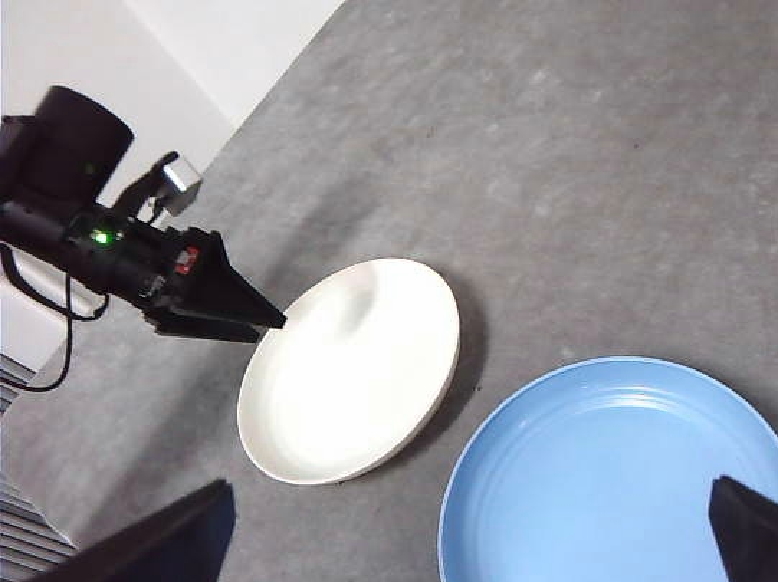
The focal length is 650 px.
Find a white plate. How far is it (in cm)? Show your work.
Pixel: (342, 384)
Edges: (257, 465), (442, 280)
Size in pixels = sqrt((442 - 257)**2 + (465 - 280)**2) = 262 px
Physical size ~ 19.7 cm
Distance = focal length * physical size / size in pixels = 650 * 19.7 / 262 = 48.9 cm
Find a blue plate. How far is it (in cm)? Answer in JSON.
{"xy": [583, 575], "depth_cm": 35.9}
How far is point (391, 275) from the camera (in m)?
0.54
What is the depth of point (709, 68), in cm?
54.2
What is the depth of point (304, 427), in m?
0.51
